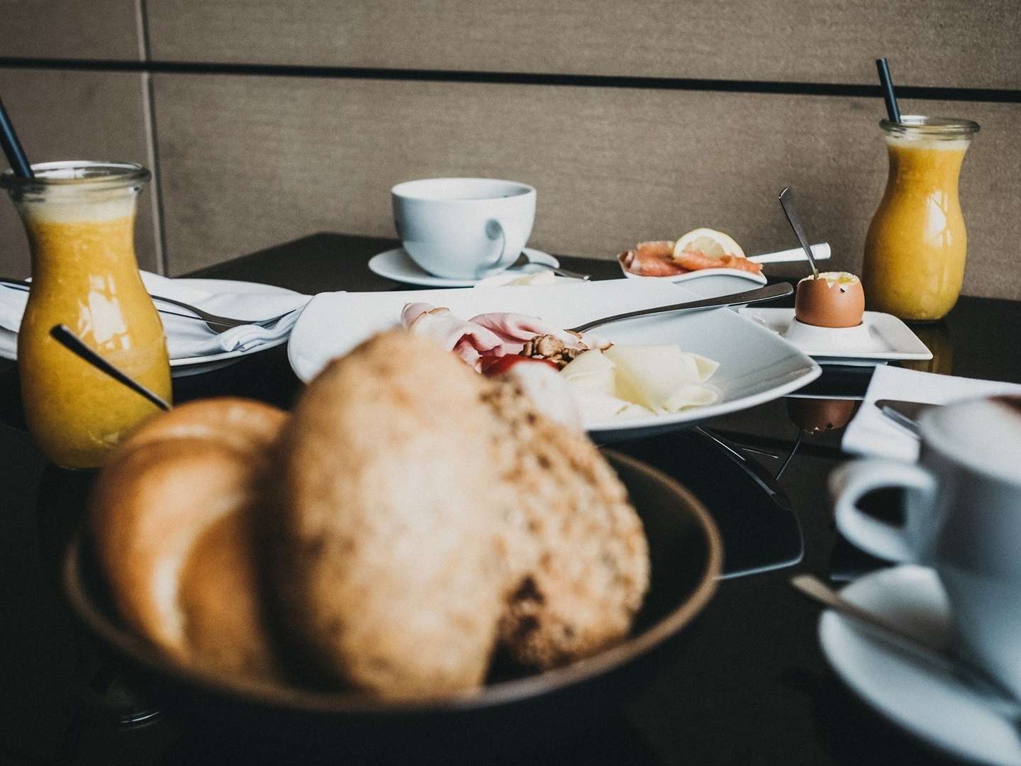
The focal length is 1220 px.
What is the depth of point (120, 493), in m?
0.404
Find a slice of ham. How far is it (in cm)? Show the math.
Pixel: (486, 332)
Edges: (400, 322), (608, 345)
Apparent size = √((608 − 400)² + (345 − 322)²) = 209 px
Actual size ≈ 11.6 cm
Distance = focal length × actual size ÷ apparent size = 1220 × 11.6 ÷ 209 = 67.7 cm
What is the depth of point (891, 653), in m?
0.429
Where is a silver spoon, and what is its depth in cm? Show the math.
Pixel: (696, 304)
Edges: (568, 329), (793, 288)
Apparent size = √((793 − 568)² + (329 − 288)²) = 229 px
Actual size ≈ 13.5 cm
Distance = focal length × actual size ÷ apparent size = 1220 × 13.5 ÷ 229 = 71.9 cm
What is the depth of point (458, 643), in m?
0.384
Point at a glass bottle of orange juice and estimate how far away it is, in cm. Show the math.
Pixel: (919, 220)
Edges: (907, 319), (932, 118)
Apparent size = √((932 − 907)² + (319 − 118)²) = 203 px
Actual size ≈ 13.9 cm
Distance = focal length × actual size ÷ apparent size = 1220 × 13.9 ÷ 203 = 83.5 cm
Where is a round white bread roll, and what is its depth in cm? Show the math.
Pixel: (191, 531)
Edges: (187, 404), (195, 664)
Apparent size = √((195 − 187)² + (664 − 404)²) = 260 px
Actual size ≈ 8.5 cm
Distance = focal length × actual size ÷ apparent size = 1220 × 8.5 ÷ 260 = 39.9 cm
